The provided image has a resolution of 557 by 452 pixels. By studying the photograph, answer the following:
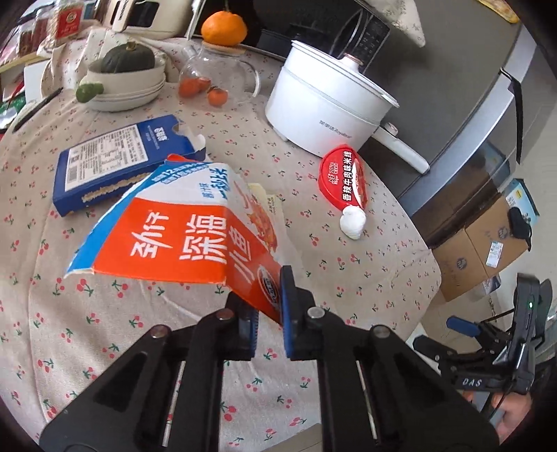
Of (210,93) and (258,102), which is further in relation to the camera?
(258,102)

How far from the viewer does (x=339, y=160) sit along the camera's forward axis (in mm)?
333

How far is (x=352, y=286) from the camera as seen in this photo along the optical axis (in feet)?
0.787

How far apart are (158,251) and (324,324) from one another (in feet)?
0.219

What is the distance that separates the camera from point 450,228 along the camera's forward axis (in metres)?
0.871

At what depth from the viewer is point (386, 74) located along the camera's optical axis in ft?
1.780

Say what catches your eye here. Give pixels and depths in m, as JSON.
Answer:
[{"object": "crumpled white tissue", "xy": [352, 222], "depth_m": 0.280}, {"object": "orange-and-blue snack box", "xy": [181, 239], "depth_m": 0.076}, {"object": "blue carton", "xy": [121, 163], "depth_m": 0.165}, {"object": "red noodle-bowl lid", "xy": [343, 179], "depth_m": 0.323}, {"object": "white electric pot", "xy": [323, 107], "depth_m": 0.300}]

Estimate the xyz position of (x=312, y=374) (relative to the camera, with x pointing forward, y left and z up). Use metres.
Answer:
(0.157, -0.040, -0.144)

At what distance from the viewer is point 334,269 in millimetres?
246

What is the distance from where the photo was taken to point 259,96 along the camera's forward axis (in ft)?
1.543

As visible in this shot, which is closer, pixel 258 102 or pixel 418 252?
pixel 418 252

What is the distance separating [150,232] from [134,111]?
1.073ft

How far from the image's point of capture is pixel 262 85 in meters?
0.467

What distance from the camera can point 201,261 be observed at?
2.74 inches

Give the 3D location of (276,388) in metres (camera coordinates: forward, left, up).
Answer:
(0.138, -0.006, -0.143)

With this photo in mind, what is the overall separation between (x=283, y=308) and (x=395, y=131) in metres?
0.473

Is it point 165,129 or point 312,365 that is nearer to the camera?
point 312,365

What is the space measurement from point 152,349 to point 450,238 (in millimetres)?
1264
